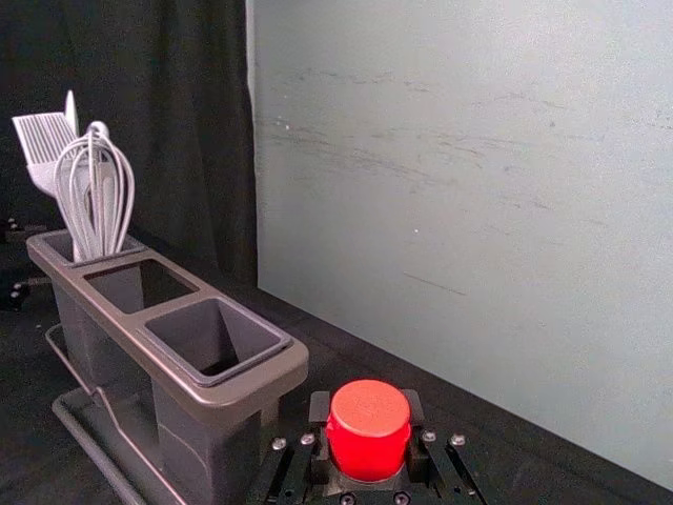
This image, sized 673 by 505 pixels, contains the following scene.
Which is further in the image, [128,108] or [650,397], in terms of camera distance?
[128,108]

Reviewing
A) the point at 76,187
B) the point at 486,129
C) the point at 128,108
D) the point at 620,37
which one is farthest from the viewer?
the point at 128,108

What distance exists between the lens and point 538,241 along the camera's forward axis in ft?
2.053

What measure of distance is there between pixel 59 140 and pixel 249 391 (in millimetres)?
219

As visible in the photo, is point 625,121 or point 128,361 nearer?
point 128,361

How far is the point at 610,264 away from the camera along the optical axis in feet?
1.891

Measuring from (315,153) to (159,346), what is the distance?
0.693 metres

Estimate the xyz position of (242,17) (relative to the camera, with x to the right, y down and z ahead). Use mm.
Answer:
(-187, -471, 820)

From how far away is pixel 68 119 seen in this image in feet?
0.928

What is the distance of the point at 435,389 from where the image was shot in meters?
0.424

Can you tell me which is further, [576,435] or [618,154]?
[576,435]

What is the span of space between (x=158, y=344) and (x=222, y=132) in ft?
2.538

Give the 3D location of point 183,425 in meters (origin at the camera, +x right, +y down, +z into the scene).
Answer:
(-0.075, 0.084, 0.201)

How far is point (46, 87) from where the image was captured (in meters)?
0.710

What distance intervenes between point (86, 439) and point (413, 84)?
0.638m

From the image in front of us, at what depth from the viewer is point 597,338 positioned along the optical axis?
61.4cm

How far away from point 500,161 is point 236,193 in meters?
0.560

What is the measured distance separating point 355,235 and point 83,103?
0.562 metres

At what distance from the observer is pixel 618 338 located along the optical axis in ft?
1.955

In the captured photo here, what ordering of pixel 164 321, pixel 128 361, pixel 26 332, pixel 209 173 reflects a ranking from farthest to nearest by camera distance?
1. pixel 209 173
2. pixel 26 332
3. pixel 128 361
4. pixel 164 321

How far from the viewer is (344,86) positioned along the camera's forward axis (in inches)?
29.75

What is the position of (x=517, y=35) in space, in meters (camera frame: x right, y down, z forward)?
(0.251, -0.301, 0.566)

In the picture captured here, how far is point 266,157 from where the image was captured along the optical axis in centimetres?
92.3
